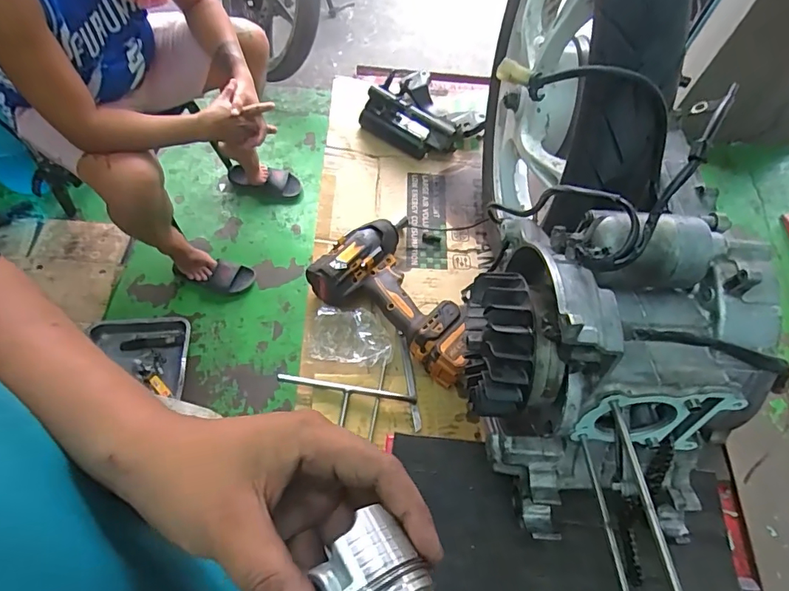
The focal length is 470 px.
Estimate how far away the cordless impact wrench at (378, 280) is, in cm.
72.2
